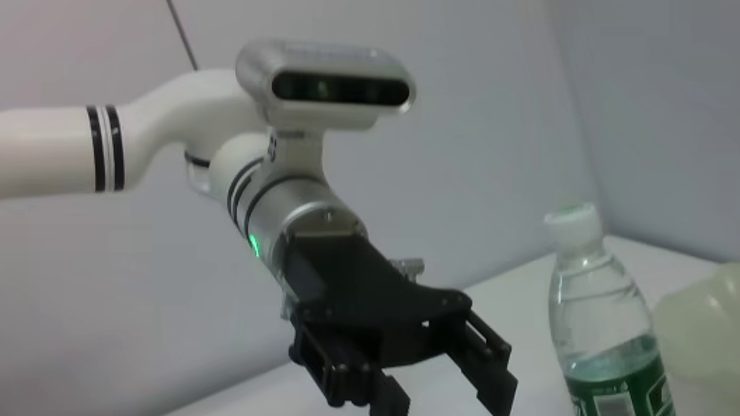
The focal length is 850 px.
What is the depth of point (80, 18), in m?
0.800
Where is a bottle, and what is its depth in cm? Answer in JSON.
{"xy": [600, 321], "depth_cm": 48.9}
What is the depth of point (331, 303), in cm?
42.3
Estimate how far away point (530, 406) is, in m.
0.666
